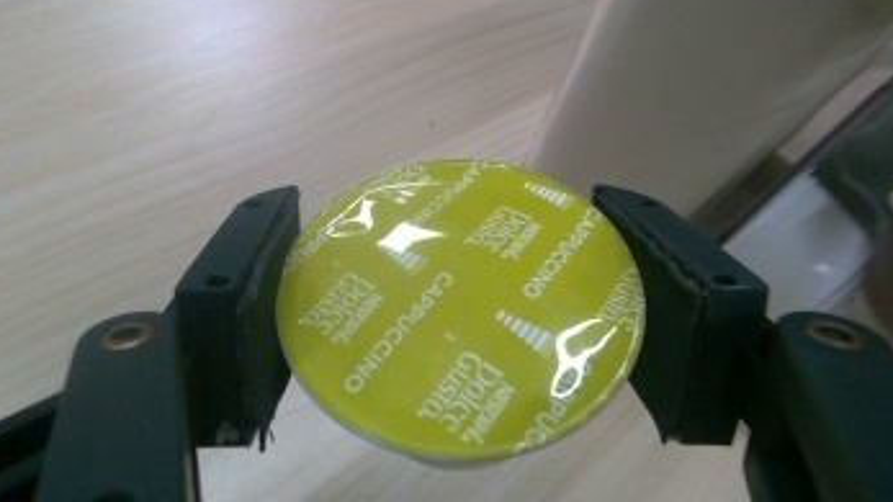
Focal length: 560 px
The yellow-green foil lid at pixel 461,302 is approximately 5.0 cm in width.
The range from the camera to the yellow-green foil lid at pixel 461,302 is 7.4 cm.
